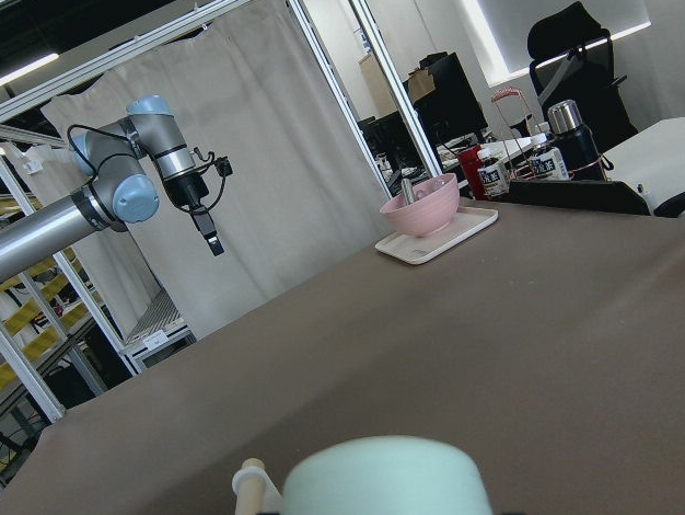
The spot at 202,112 sits 186.0 cm from the camera.
The camera depth at the spot at 242,493 is 26.4 cm.
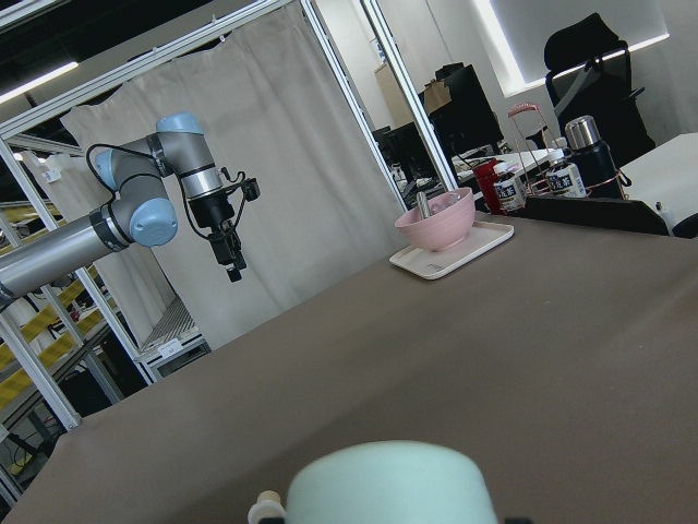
The spot at 517,464 sits 46.5 cm from the camera.
The camera depth at the spot at 28,493 is 101.0 cm.
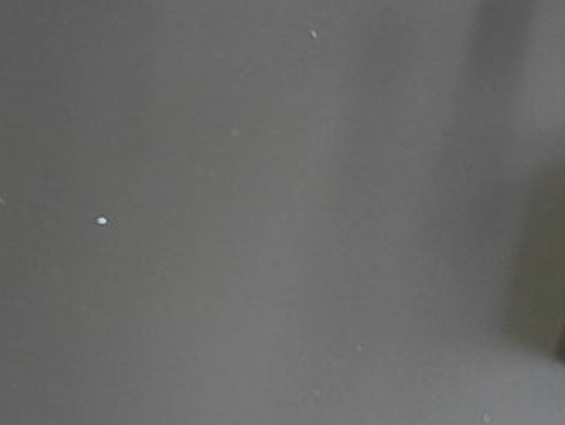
The spot at 58,326 sits 34.7 cm from the camera.
The camera depth at the spot at 74,28 is 34.9 cm.
